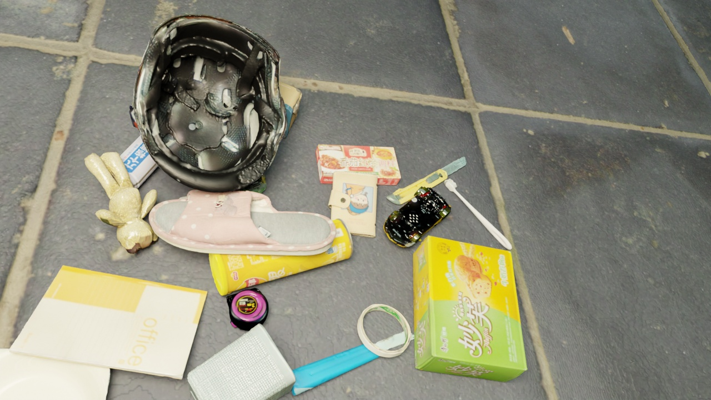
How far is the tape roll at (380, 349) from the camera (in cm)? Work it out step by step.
Opposite edges: (357, 330), (411, 330)
True span across the line of sight ≈ 8.4 cm
Span in pixels = 411 - 357 = 54 px
Focal length ≈ 510 px
Distance from the camera = focal length × true span / span in pixels = 510 × 8.4 / 54 = 79.3 cm
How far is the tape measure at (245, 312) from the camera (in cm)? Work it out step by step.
Opposite edges: (247, 289), (247, 331)
True span across the line of sight ≈ 6.1 cm
Span in pixels = 331 - 289 = 42 px
Distance from the camera = focal length × true span / span in pixels = 510 × 6.1 / 42 = 74.1 cm
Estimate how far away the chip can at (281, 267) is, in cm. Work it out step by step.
Opposite edges: (212, 276), (351, 238)
True span across the line of sight ≈ 22.4 cm
Span in pixels = √((351 - 212)² + (276 - 238)²) = 144 px
Distance from the camera = focal length × true span / span in pixels = 510 × 22.4 / 144 = 79.3 cm
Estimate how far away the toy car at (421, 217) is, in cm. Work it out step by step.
Opposite edges: (390, 240), (440, 195)
True span across the line of sight ≈ 12.1 cm
Span in pixels = √((440 - 390)² + (240 - 195)²) = 67 px
Distance from the camera = focal length × true span / span in pixels = 510 × 12.1 / 67 = 92.1 cm
